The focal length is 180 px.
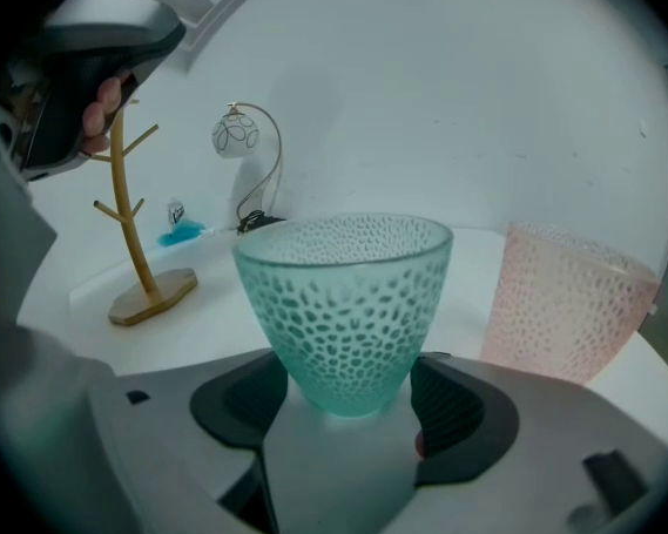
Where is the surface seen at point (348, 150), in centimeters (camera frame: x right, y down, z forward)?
(3.7, -33.6, 45.3)

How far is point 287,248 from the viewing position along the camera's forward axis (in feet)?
0.31

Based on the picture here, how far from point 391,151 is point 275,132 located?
0.37 meters

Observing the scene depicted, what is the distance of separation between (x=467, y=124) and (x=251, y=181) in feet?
2.33

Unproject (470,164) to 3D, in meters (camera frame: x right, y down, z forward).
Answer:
(0.381, -0.289, 0.373)

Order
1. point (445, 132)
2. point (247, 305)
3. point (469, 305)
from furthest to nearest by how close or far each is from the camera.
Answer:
point (445, 132) > point (247, 305) > point (469, 305)

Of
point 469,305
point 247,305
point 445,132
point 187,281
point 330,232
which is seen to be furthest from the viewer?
point 445,132

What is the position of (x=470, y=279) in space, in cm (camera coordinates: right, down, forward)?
(17.9, 1.8, 19.5)

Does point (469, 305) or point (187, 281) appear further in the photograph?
point (187, 281)

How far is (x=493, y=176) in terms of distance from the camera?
0.36m

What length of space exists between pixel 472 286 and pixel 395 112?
1.618ft

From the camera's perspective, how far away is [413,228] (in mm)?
82

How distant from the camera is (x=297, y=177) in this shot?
52.5 cm

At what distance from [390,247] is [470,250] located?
30.2 centimetres

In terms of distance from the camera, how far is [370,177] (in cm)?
47.0

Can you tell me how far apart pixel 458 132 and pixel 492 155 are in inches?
4.84

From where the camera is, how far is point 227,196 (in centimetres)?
61.8

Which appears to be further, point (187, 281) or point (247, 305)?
point (187, 281)

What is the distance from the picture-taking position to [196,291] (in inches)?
8.84

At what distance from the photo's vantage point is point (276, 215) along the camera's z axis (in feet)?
1.97

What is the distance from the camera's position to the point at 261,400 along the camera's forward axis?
0.06 m

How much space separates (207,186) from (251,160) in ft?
0.87

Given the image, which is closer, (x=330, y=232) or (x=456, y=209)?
(x=330, y=232)
